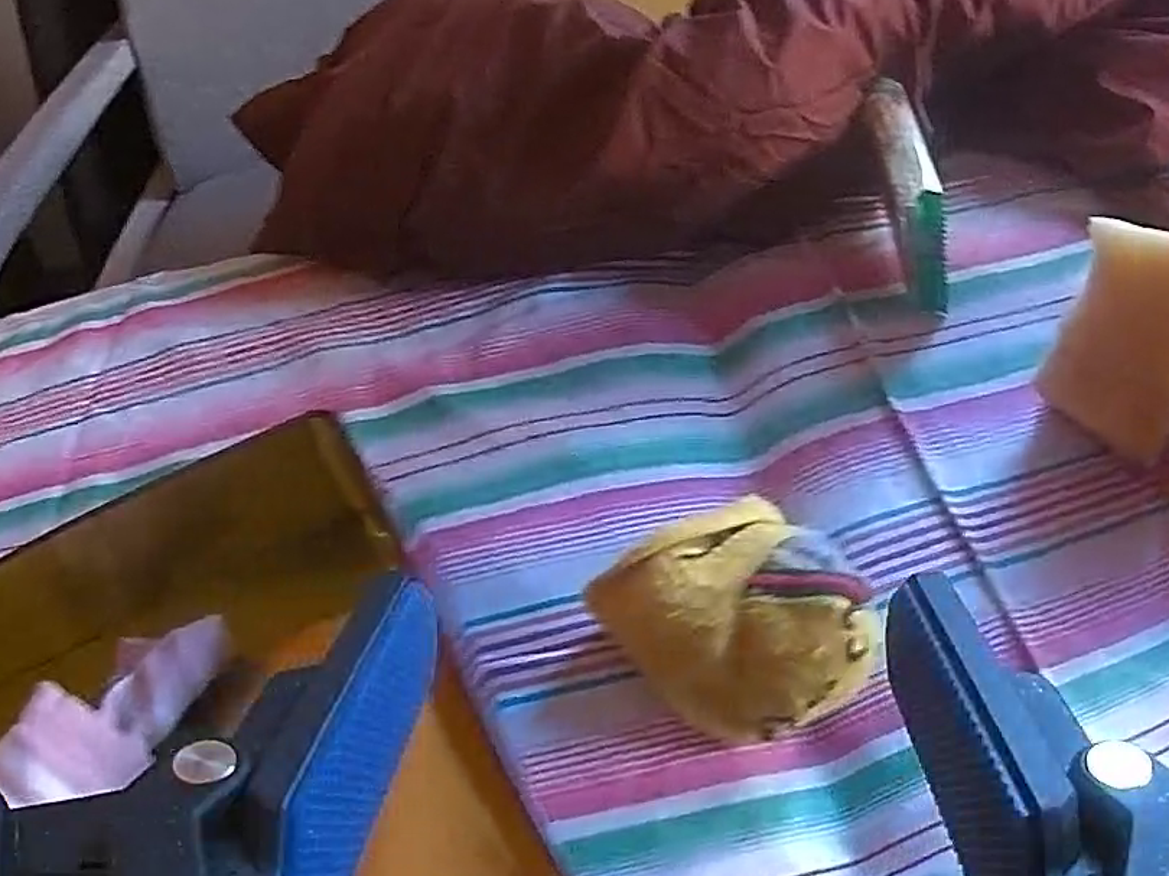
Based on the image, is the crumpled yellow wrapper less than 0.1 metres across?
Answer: Yes.
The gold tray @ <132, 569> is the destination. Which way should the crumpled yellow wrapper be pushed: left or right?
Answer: Left.
